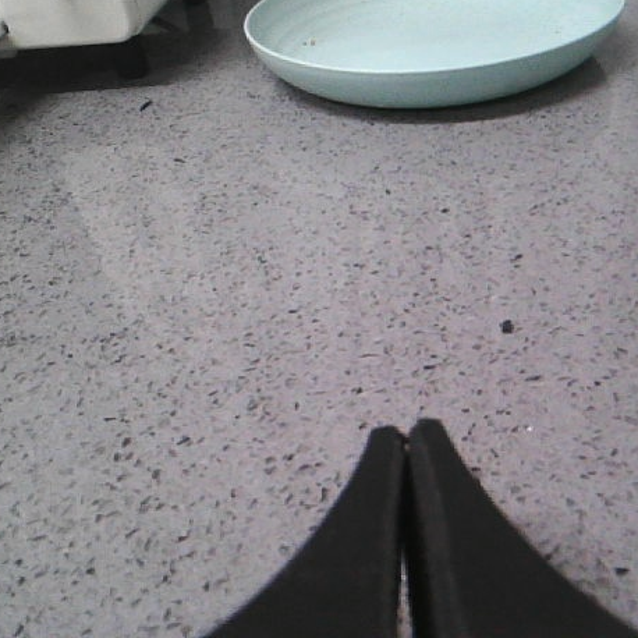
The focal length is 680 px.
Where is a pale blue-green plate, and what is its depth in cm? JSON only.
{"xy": [372, 38], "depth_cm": 40.3}
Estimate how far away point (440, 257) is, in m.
0.231
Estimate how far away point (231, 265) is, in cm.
23.5
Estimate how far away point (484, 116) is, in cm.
31.5
